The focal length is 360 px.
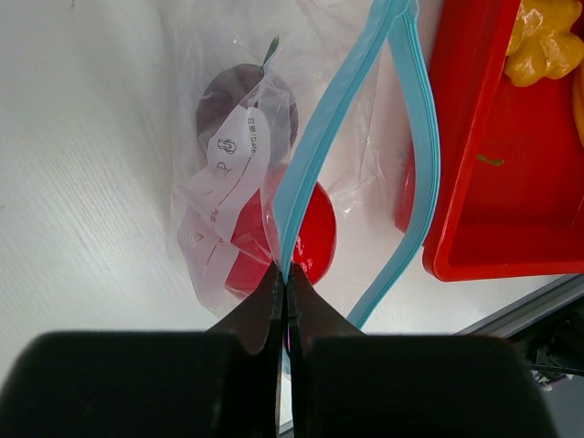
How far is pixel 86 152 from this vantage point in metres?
0.22

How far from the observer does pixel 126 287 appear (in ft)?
0.85

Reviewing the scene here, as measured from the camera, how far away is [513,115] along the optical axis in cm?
32.7

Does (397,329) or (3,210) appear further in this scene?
(397,329)

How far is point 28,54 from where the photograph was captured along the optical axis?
198 mm

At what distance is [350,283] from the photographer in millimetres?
332

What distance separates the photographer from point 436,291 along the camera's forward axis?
0.38m

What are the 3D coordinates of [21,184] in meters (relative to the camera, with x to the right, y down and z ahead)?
(-0.165, -0.021, 0.217)

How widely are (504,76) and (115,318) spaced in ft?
1.23

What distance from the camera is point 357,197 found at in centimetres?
30.3

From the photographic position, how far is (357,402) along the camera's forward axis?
2.9 cm

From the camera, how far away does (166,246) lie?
260mm

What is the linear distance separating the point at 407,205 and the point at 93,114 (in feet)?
0.80

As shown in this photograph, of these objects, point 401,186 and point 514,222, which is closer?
point 401,186

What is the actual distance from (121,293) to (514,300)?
43.0 cm

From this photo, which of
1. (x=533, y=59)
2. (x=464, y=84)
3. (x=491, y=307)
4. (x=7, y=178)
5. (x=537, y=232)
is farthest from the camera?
(x=491, y=307)

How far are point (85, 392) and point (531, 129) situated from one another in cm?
40.8

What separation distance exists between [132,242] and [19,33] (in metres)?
0.14

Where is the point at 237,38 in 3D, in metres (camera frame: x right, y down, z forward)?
(-0.035, -0.116, 0.231)

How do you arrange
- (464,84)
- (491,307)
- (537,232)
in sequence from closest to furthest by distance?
(464,84) < (537,232) < (491,307)

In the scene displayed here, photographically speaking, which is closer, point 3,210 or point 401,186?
point 3,210

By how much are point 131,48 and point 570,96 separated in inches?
15.20

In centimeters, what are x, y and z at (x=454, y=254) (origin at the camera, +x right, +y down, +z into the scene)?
(12.8, 2.8, 28.1)
